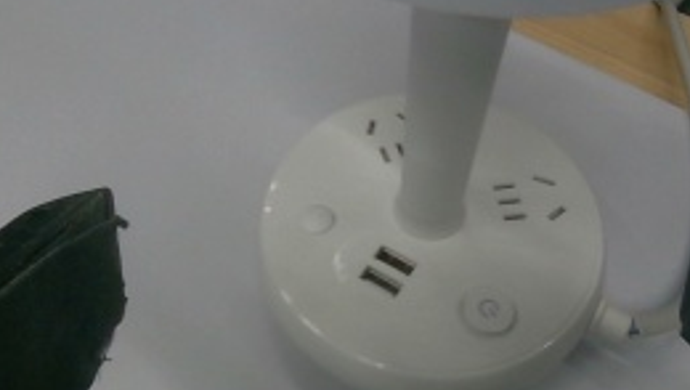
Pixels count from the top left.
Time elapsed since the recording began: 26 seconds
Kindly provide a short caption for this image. White round power strip with central post
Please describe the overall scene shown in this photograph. A white, round device with a central upright post stands on a pale surface, and its base carries power sockets, two USB ports and buttons. A dark object with a pointed, uneven edge enters from the left side. A wood-toned surface is visible in the upper right corner.
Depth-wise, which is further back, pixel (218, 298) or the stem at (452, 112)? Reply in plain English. Pixel (218, 298), I'd say.
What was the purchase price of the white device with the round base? The photo cannot show its price.
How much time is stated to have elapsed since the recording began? The stated elapsed time is 26 seconds.
